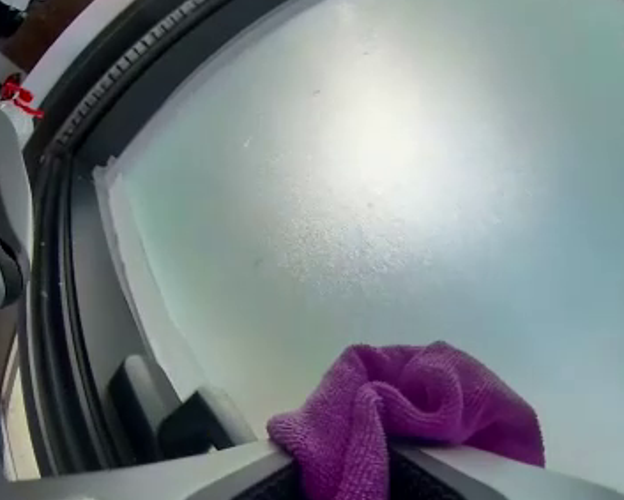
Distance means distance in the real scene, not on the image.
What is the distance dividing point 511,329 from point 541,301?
0.02 metres

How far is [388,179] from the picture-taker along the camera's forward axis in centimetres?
16.8

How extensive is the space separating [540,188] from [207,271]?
23.0 cm

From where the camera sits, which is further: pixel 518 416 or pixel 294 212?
pixel 294 212

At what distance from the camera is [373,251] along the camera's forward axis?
155mm

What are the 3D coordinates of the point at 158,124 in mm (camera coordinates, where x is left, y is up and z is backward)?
(202, 167, -331)

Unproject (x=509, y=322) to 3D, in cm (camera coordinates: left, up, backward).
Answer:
(-10.3, -3.5, -11.2)

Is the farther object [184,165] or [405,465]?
[184,165]

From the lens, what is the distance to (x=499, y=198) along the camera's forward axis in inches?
5.40

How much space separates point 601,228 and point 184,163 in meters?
0.34

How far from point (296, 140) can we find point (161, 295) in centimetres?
16.4

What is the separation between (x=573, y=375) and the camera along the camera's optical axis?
0.09 meters

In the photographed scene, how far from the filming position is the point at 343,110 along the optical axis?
0.680 feet

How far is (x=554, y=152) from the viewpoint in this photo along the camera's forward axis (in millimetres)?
130

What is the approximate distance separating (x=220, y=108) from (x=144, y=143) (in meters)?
0.13

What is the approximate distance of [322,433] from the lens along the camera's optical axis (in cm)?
7.1

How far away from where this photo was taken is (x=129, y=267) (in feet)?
0.79

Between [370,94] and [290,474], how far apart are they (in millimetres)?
244

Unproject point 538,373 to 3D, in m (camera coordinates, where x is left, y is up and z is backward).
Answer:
(-0.114, -0.059, -0.095)

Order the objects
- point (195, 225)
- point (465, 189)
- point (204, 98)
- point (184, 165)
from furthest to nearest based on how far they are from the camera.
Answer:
1. point (204, 98)
2. point (184, 165)
3. point (195, 225)
4. point (465, 189)

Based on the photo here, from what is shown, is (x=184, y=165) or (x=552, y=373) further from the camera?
(x=184, y=165)

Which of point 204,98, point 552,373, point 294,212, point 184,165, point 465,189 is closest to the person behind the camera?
point 552,373

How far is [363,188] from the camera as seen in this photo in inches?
6.79
